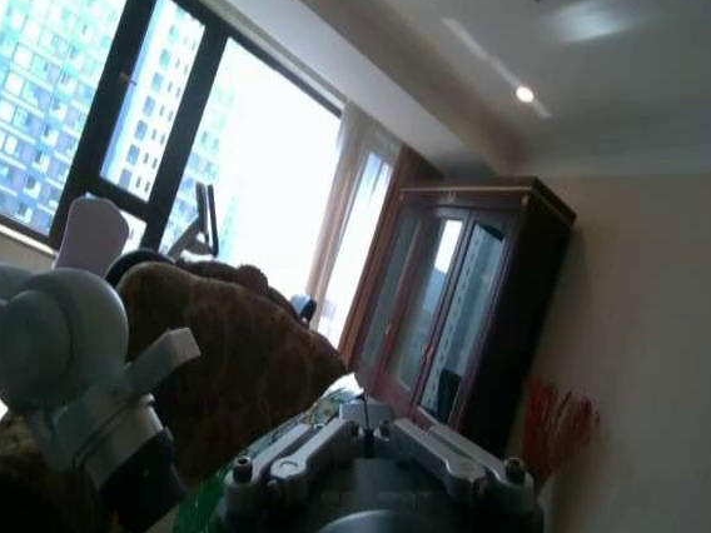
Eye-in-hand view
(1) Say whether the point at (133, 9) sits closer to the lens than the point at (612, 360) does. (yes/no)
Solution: No.
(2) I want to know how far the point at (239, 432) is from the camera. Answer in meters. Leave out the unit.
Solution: 1.57
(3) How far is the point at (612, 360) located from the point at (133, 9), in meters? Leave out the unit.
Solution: 4.00
